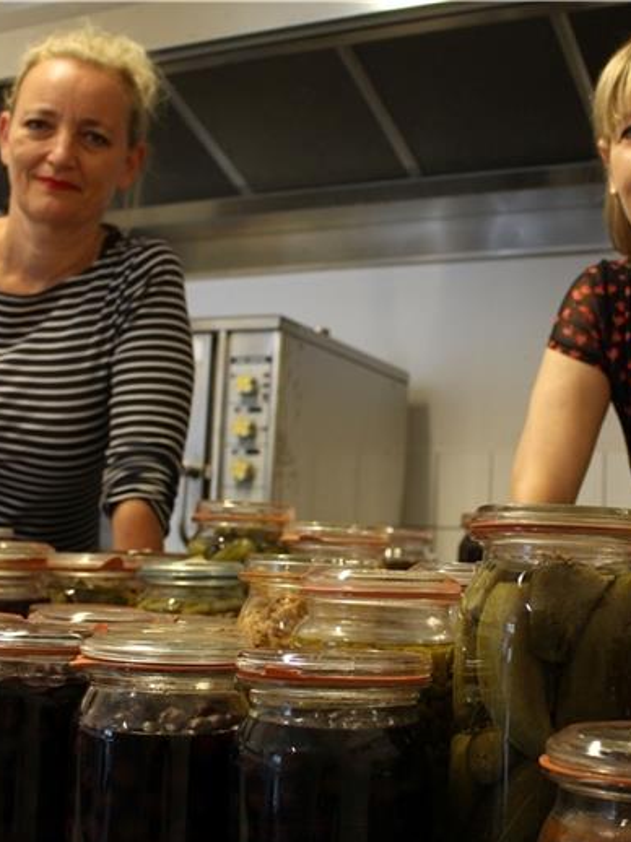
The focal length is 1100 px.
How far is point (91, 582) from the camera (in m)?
0.96
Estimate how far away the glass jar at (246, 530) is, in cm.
102.3
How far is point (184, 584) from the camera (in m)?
0.85
